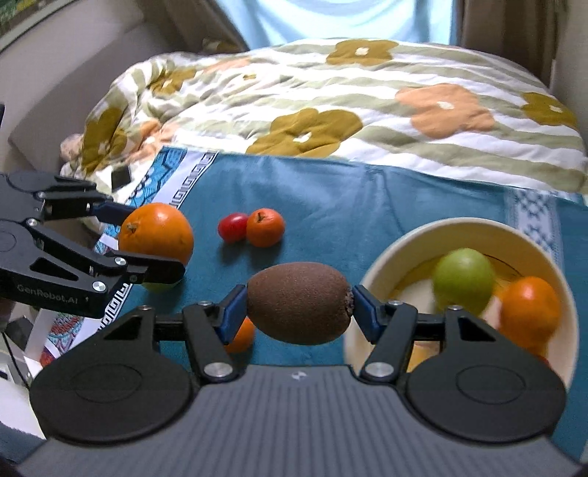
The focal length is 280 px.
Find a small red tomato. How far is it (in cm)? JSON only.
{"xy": [231, 229], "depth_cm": 27.8}
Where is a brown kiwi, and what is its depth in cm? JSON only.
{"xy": [297, 302], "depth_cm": 12.4}
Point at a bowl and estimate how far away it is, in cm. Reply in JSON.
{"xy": [401, 272], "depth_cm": 21.3}
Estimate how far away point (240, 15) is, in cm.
125.5
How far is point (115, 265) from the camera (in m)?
0.119
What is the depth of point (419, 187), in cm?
27.6
